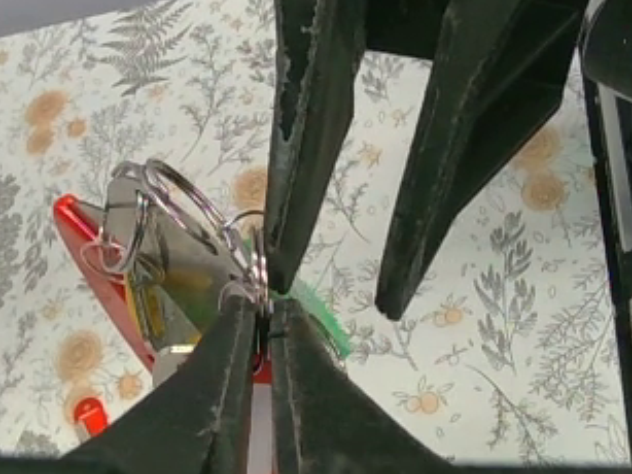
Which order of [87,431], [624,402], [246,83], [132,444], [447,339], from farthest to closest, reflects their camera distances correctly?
[246,83]
[87,431]
[447,339]
[624,402]
[132,444]

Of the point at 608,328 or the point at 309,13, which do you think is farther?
the point at 608,328

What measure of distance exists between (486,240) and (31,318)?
1.146 ft

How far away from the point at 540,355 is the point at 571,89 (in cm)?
20.3

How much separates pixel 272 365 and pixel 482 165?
0.269 feet

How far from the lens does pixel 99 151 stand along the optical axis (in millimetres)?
694

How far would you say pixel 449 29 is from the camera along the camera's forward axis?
139mm

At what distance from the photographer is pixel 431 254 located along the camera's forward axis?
0.16m

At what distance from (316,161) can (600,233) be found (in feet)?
1.29

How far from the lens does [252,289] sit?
6.19 inches

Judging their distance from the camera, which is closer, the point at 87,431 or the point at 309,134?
the point at 309,134

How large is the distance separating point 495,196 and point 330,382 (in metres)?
0.46

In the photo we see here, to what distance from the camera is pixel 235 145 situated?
644 mm

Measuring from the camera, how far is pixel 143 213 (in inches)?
6.69

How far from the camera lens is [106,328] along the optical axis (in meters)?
0.59

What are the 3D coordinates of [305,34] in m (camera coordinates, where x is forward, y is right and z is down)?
(0.145, -0.002, -0.037)

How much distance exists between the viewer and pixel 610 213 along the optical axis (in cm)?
52.2

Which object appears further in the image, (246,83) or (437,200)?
(246,83)

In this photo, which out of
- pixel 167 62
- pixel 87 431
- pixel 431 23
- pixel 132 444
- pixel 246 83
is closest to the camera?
pixel 132 444

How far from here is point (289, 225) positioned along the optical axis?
0.497 feet

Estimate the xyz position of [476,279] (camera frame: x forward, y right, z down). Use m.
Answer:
(0.518, 0.102, 0.027)

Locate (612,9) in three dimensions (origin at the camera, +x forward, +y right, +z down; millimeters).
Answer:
(417, 153, -118)

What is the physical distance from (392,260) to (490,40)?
0.139 ft
